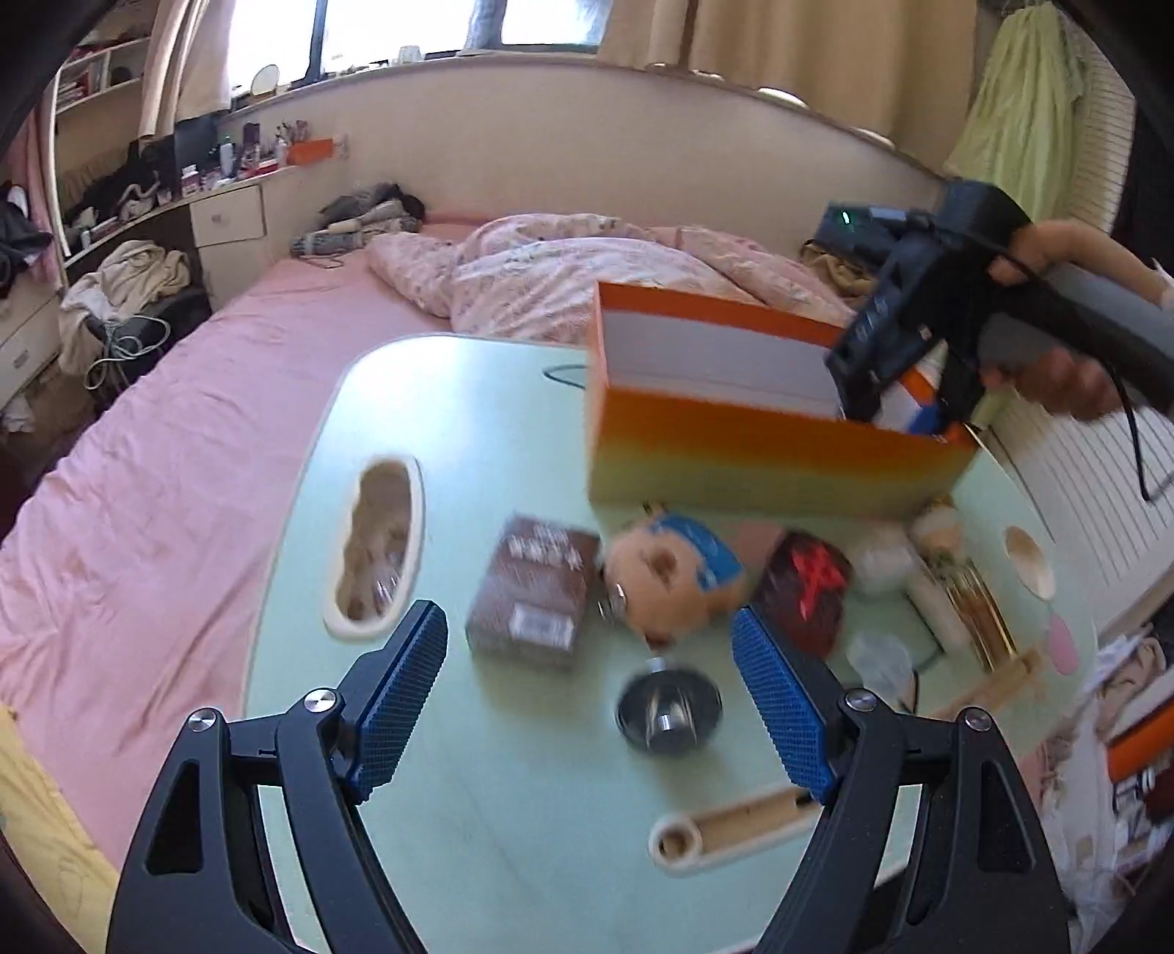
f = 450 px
Please check if the plush toy near (670, 574)'s width goes beyond 3 centimeters. Yes.
